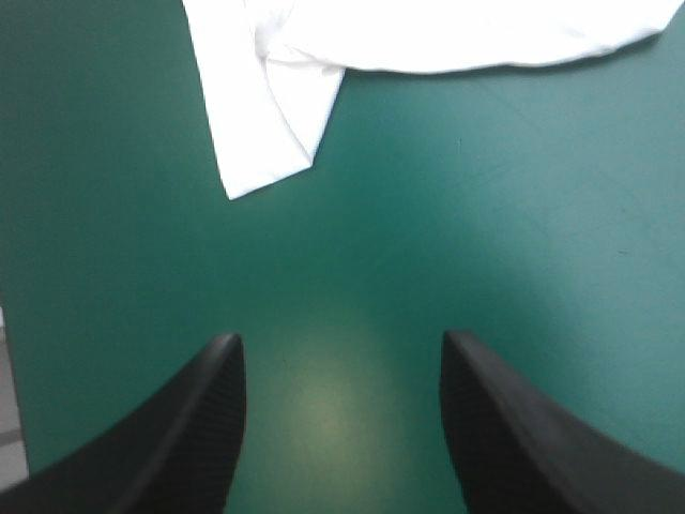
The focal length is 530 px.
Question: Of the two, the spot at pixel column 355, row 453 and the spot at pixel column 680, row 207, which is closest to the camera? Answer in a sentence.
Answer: Depth-wise, of the spot at pixel column 355, row 453 and the spot at pixel column 680, row 207, the nearer is the spot at pixel column 680, row 207.

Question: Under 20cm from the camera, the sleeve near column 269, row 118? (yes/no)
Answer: No

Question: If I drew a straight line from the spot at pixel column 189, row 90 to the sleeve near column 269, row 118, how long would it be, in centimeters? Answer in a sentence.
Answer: The distance separating the spot at pixel column 189, row 90 and the sleeve near column 269, row 118 is roughly 7.4cm.

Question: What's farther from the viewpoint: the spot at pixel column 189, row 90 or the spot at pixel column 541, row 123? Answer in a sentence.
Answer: Of the spot at pixel column 189, row 90 and the spot at pixel column 541, row 123, the more distant from the viewpoint is the spot at pixel column 189, row 90.

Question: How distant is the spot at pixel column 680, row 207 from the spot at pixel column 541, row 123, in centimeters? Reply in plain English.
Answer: Straight-line distance, the spot at pixel column 541, row 123 to the spot at pixel column 680, row 207: 8.5cm.

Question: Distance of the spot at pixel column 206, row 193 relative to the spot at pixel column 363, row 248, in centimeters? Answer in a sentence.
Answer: The distance from the spot at pixel column 363, row 248 to the spot at pixel column 206, row 193 is 12.6cm.

